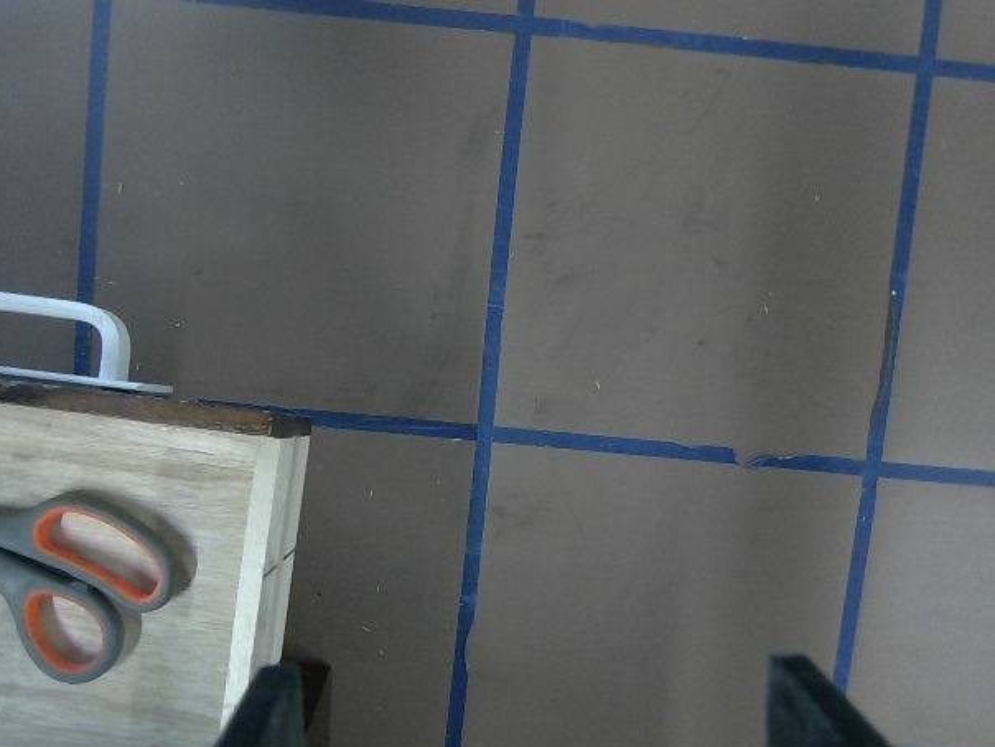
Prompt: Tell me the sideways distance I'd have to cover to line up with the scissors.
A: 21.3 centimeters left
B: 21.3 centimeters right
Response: A

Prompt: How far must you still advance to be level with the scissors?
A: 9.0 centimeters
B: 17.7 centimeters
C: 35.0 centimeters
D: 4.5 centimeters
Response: B

